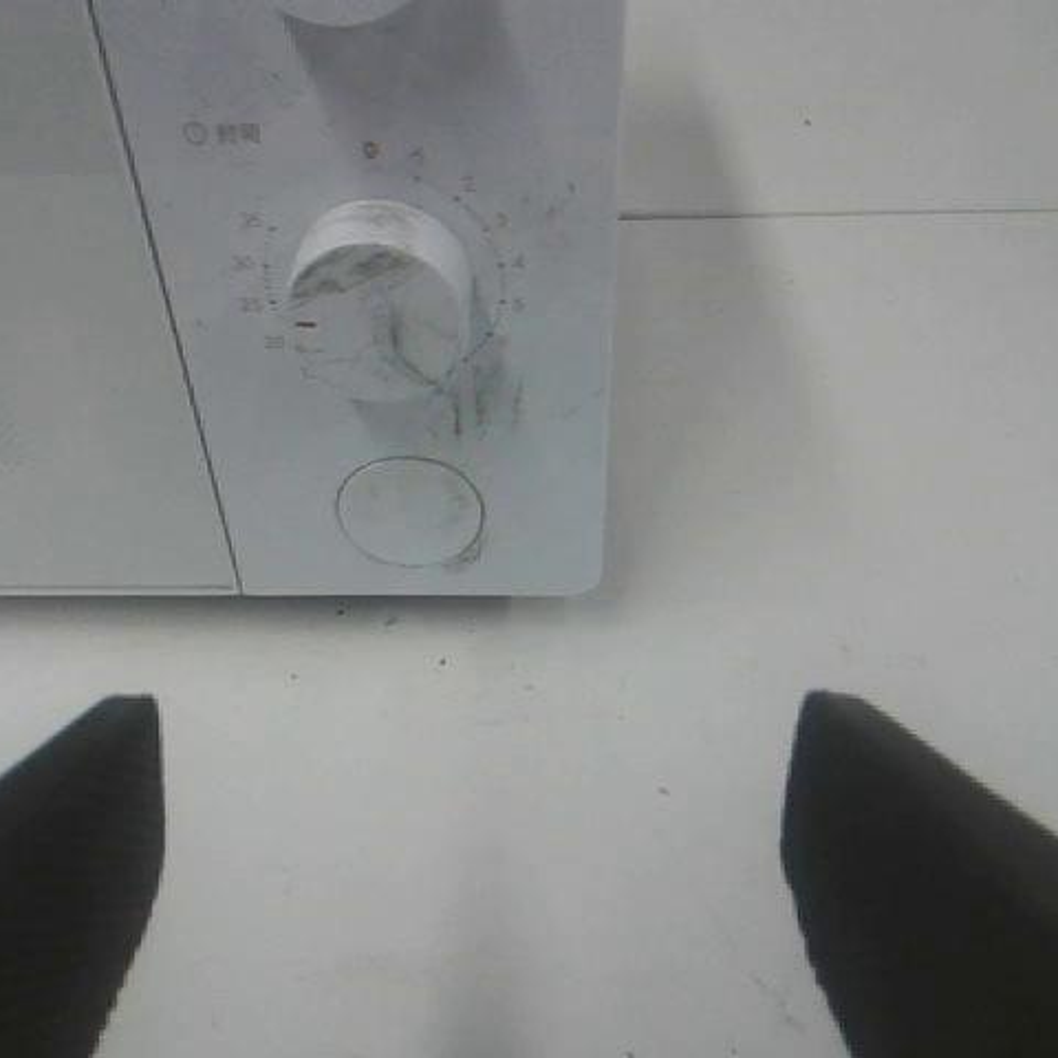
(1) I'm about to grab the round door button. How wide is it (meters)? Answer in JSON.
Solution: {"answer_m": 0.036}
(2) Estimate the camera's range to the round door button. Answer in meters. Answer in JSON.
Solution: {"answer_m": 0.264}
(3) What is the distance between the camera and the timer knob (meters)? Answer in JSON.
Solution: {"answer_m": 0.209}
